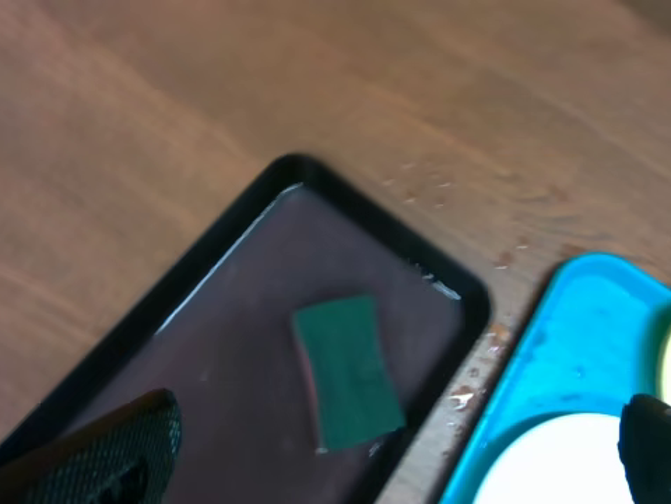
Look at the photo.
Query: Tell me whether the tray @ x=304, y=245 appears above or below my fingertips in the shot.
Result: above
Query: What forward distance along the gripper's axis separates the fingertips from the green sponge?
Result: 14.5 centimetres
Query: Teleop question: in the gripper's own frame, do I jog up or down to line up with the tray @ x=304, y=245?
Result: down
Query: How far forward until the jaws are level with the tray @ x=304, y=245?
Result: 23.7 centimetres
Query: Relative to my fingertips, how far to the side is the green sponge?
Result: 2.7 centimetres left
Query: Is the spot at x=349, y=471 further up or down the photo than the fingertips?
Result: down
